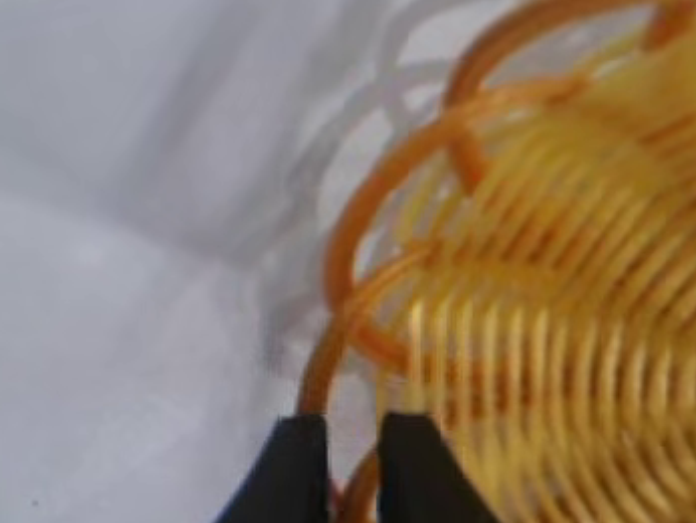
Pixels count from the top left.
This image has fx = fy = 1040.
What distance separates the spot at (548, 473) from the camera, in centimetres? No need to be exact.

13

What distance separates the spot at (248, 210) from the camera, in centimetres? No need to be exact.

17

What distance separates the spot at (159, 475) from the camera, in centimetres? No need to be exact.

19

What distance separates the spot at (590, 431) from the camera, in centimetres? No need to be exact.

13

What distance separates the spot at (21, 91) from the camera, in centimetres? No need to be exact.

17

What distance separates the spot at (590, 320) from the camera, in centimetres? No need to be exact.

13

